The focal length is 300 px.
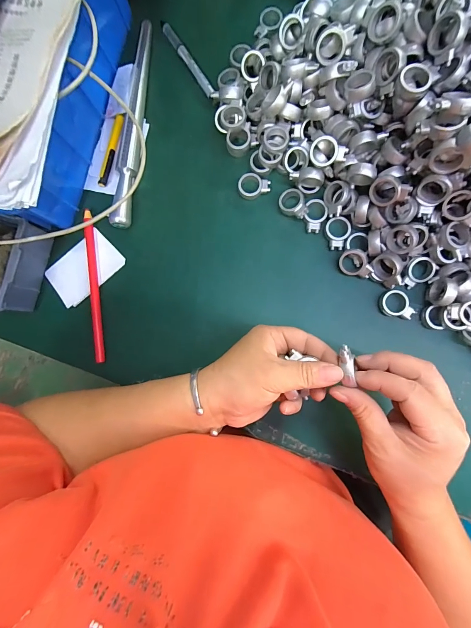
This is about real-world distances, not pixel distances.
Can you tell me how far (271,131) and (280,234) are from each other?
10.2 centimetres

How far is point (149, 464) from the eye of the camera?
195 mm

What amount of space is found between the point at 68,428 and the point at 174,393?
9.0 centimetres

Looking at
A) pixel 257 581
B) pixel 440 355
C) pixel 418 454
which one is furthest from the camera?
pixel 440 355

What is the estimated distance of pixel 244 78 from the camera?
0.318m

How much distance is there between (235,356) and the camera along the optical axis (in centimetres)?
23.7

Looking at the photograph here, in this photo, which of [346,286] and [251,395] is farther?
[346,286]

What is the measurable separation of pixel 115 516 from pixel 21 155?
0.849 ft

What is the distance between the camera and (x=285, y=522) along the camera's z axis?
0.653 feet

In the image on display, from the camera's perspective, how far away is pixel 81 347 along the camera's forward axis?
1.084ft

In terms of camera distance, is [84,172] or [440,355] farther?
[84,172]

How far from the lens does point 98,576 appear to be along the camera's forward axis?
0.123 metres

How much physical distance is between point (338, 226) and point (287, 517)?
266mm

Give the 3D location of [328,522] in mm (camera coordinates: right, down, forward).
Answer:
(67, 150, 214)

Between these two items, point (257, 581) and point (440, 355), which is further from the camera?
point (440, 355)

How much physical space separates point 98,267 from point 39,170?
0.118m

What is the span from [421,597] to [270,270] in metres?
0.276

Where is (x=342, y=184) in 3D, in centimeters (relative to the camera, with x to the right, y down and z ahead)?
(10.5, -12.7, 29.2)

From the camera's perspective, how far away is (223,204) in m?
0.328

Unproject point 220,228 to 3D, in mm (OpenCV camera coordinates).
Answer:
(-16, -94, 329)

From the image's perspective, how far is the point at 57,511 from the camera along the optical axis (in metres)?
0.149

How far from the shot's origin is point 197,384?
9.36 inches

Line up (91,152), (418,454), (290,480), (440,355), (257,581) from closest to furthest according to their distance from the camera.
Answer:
(257,581) → (418,454) → (290,480) → (440,355) → (91,152)
